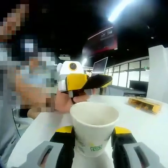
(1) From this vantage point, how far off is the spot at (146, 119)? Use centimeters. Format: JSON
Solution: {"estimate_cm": 21.5}
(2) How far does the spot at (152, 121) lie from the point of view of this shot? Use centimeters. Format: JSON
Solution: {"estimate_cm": 18.4}
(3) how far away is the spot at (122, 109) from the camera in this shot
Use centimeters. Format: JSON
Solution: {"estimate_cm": 35.6}
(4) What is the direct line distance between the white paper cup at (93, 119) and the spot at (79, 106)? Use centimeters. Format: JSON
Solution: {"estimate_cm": 3.2}
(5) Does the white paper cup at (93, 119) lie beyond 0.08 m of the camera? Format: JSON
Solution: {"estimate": true}
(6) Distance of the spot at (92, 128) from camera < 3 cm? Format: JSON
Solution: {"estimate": false}
